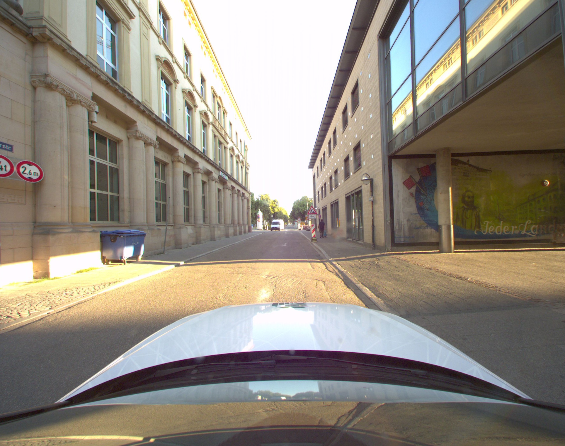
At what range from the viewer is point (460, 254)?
7.89 metres

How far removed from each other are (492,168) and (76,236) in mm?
16293

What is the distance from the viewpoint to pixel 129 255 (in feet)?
28.0

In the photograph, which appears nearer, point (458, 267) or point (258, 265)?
point (458, 267)

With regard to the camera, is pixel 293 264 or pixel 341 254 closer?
pixel 293 264

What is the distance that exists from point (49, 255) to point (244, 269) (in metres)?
5.64

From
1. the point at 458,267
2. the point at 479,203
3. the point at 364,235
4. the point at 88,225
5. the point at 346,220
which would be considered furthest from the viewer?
the point at 346,220

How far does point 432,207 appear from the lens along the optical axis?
30.4 feet

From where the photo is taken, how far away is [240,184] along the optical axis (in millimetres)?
29731

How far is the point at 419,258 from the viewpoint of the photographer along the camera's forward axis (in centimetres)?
748

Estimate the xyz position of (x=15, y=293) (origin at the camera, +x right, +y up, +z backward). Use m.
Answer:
(-6.51, -1.69, -5.08)

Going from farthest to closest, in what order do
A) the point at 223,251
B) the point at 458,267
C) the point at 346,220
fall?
1. the point at 346,220
2. the point at 223,251
3. the point at 458,267

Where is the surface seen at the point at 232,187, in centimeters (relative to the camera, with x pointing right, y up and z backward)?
(-701, 441, -2754)

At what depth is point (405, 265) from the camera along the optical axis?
21.5 feet

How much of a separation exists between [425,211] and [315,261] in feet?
17.5

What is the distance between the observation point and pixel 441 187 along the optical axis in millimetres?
8609

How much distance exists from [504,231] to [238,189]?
2624cm

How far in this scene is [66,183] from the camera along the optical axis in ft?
22.1

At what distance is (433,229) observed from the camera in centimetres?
927

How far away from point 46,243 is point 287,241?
13.7m

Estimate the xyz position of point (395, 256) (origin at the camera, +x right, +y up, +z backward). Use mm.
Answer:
(4157, -1316, -8073)

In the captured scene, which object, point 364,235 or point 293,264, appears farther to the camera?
point 364,235

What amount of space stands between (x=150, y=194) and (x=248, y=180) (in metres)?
27.4
